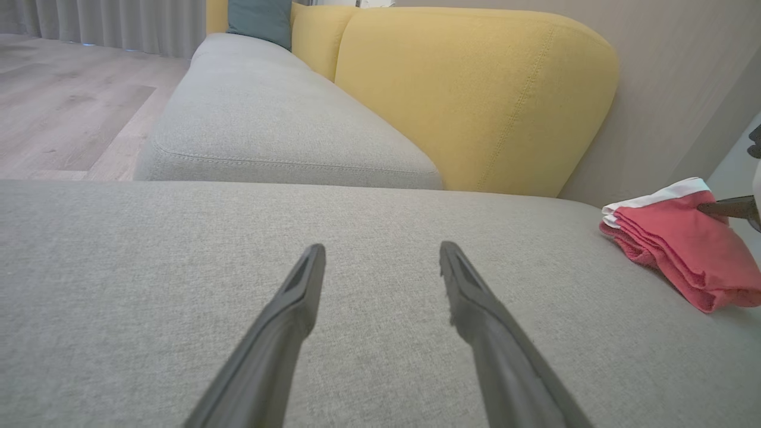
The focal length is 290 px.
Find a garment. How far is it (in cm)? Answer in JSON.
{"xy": [684, 250], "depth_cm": 32.5}
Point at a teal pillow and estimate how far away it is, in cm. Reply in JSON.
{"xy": [259, 21], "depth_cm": 211.2}
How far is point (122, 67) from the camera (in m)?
2.009
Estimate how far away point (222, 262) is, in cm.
19.3
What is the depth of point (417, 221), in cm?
30.4
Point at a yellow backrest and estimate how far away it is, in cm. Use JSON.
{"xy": [476, 90], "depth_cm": 61.8}
